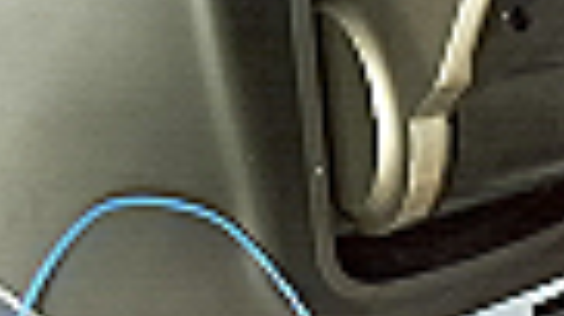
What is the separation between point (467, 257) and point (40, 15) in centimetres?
25.4

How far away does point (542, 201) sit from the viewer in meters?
0.365

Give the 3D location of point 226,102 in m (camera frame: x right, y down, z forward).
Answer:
(-0.027, -0.027, 0.282)

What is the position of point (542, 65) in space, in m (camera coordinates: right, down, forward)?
(0.110, -0.040, 0.226)

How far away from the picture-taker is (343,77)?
24.7cm

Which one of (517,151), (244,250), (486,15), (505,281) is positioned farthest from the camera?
(505,281)

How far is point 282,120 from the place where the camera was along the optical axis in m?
0.269

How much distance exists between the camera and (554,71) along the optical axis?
235 millimetres

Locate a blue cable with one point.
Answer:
(195, 213)

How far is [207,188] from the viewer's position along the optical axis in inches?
11.23

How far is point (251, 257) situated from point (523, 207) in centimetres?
19.5

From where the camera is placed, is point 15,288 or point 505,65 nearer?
point 505,65

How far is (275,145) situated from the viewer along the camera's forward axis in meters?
0.276

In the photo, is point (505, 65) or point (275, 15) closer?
point (505, 65)

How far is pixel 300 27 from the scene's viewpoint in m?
0.250

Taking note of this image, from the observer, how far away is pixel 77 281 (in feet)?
0.885

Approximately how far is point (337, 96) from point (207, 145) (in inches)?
2.83

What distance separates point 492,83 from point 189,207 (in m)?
0.152
